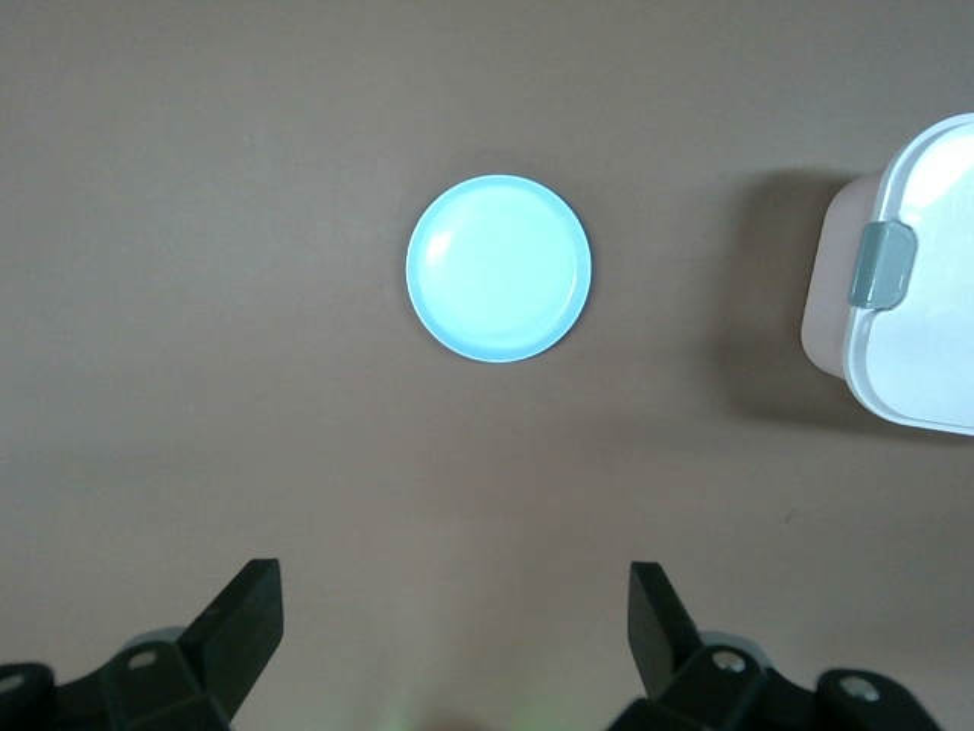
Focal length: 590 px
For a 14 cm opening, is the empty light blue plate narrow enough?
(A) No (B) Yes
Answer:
A
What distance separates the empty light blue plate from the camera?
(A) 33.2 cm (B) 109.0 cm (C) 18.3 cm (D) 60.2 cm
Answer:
D
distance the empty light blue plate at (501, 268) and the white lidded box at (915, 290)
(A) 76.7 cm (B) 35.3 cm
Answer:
B
